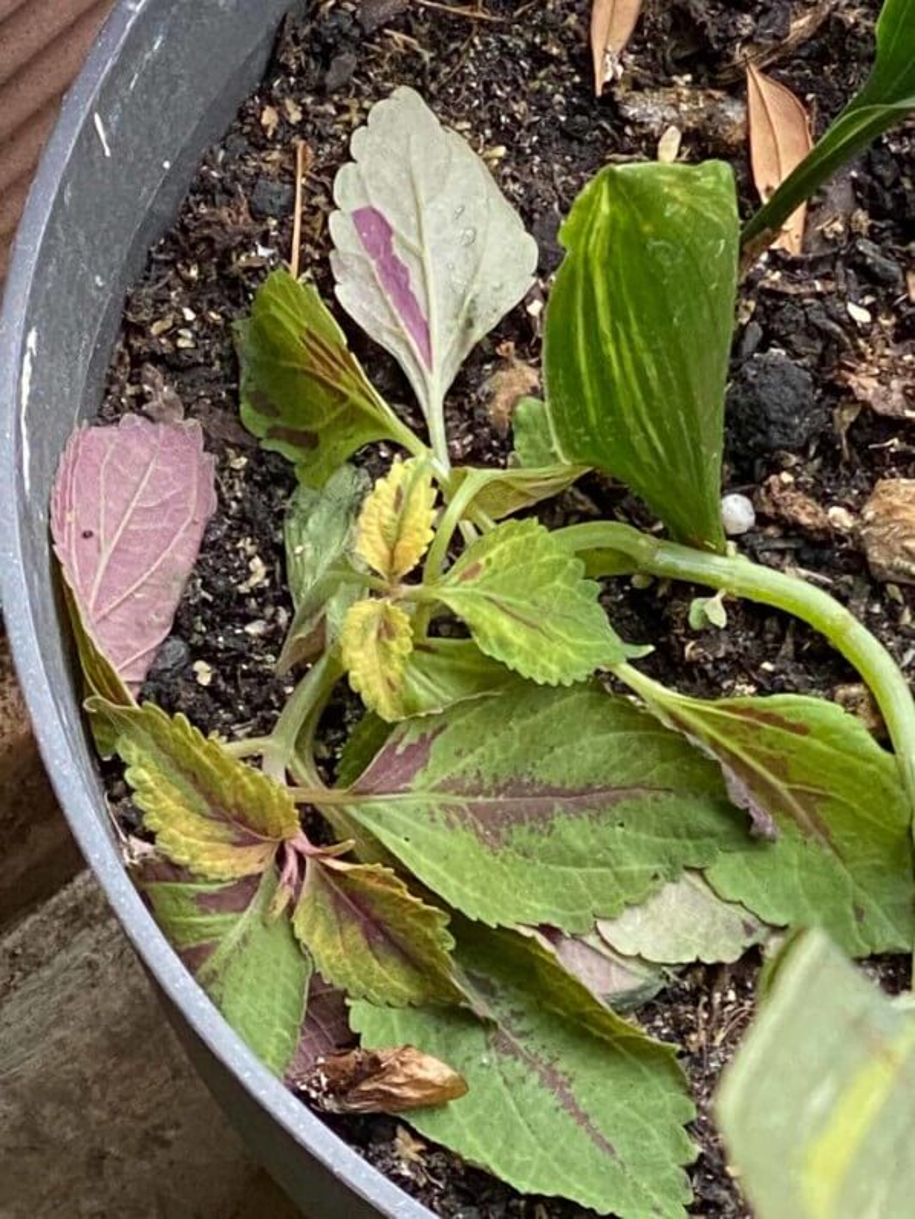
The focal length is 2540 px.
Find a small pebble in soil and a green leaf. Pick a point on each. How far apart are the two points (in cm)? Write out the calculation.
Small pebble in soil: at (771, 406), depth ~ 46.0 cm
Green leaf: at (545, 805), depth ~ 42.2 cm
Gap in the image plane ~ 8.1 cm
Depth gap = 46.0 - 42.2 = 3.8 cm
Total distance = sqrt(gap in the image plane**2 + depth gap**2) = sqrt(8.1**2 + 3.8**2) = 8.9 cm
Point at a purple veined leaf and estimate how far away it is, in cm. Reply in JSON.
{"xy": [426, 247], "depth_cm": 46.4}
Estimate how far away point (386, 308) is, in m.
0.46
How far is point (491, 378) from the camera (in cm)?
47.2
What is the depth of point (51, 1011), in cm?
62.6
